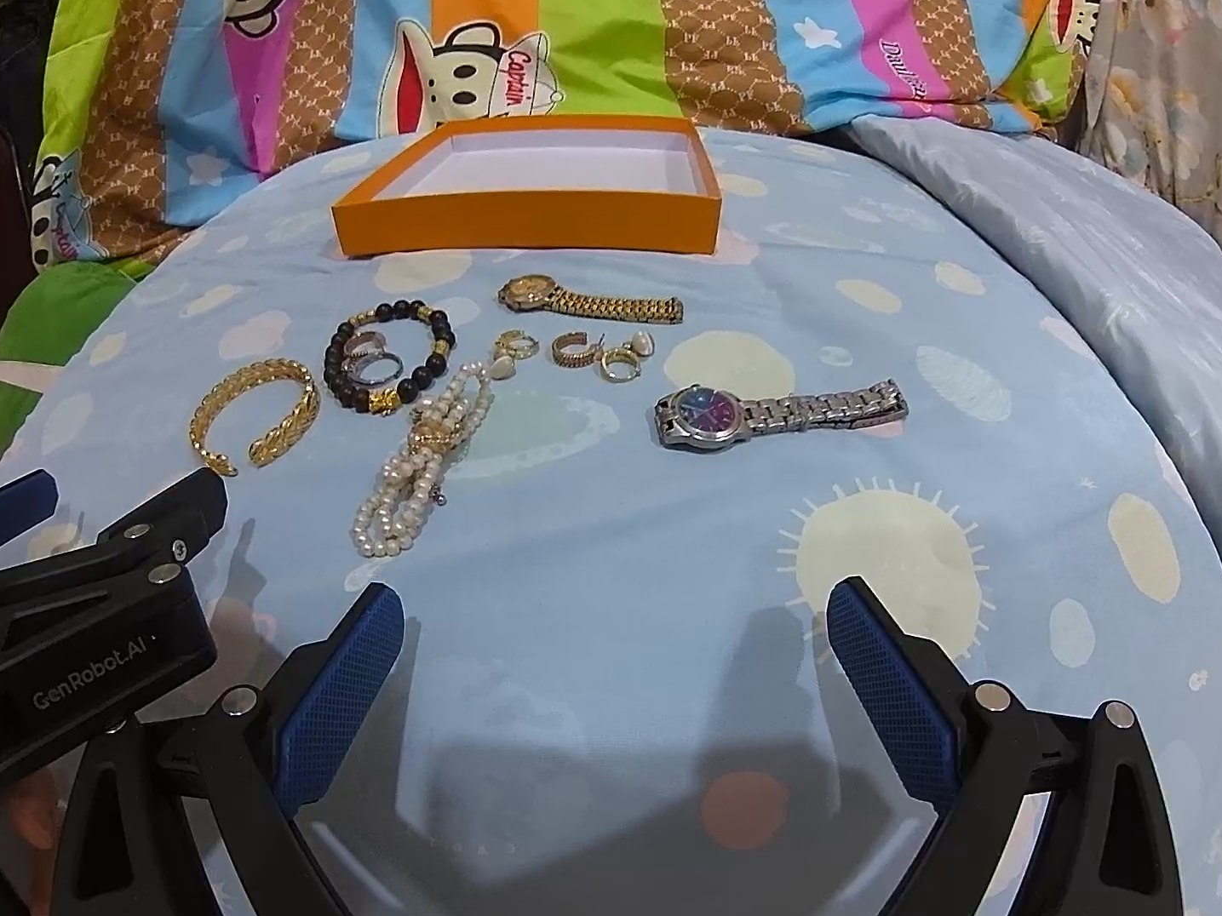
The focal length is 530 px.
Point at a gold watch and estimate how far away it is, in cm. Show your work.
Position in the image: (592, 301)
Endpoints: (498, 291), (682, 306)
Span in the image = sqrt((682 - 498)**2 + (306 - 291)**2) = 185 px
Real span ~ 8.0 cm
Distance from the camera = focal length * real span / span in the image = 530 * 8.0 / 185 = 22.9 cm
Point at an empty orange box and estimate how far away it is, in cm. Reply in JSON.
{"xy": [527, 214], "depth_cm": 24.6}
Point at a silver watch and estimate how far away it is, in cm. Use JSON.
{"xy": [774, 410], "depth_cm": 17.4}
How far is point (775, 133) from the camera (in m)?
0.496
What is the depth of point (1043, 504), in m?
0.148
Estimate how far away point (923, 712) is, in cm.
6.6
